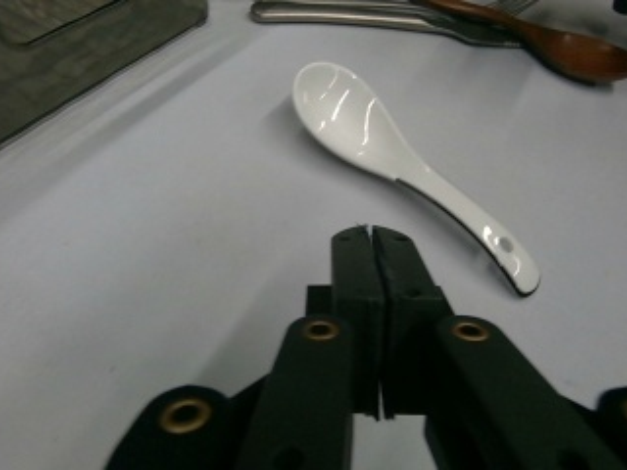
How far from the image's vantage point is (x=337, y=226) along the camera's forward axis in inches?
6.75

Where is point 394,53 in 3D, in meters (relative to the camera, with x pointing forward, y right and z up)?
(0.252, 0.049, 0.108)

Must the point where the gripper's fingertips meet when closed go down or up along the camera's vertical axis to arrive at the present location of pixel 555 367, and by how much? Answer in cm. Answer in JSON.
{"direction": "down", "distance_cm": 4.0}

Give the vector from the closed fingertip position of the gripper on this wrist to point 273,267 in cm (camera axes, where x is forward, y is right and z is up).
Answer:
(4.4, -2.9, -0.4)

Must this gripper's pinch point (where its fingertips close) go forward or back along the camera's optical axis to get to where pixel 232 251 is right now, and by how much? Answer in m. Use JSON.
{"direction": "forward", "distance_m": 0.046}

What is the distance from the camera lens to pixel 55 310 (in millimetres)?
138

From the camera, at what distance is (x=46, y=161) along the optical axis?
0.563 feet

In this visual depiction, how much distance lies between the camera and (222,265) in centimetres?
15.5

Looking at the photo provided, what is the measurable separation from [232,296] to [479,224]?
9.8cm

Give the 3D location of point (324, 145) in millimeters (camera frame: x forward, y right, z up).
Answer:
(182, 5, 38)

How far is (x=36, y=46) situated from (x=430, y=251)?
0.560 feet

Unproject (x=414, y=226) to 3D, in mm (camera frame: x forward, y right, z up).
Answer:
(176, 42, 4)

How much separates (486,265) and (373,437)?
83mm

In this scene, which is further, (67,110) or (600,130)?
(600,130)

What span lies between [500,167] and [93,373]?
19.0cm

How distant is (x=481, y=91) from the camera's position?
0.790ft

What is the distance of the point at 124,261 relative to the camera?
15.1 cm

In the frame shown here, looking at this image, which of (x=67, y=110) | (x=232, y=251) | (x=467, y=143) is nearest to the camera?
(x=232, y=251)

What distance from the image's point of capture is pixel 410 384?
6.4cm

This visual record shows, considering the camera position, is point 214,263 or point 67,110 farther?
point 67,110

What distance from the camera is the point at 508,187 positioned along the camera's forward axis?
197 millimetres

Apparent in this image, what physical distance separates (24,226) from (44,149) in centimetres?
3.8

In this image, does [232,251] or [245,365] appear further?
[232,251]

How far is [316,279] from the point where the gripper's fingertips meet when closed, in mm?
47

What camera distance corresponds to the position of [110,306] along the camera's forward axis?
0.141m

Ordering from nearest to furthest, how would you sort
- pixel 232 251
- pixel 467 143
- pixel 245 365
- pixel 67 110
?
pixel 245 365, pixel 232 251, pixel 67 110, pixel 467 143

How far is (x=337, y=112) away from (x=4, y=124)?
0.133m
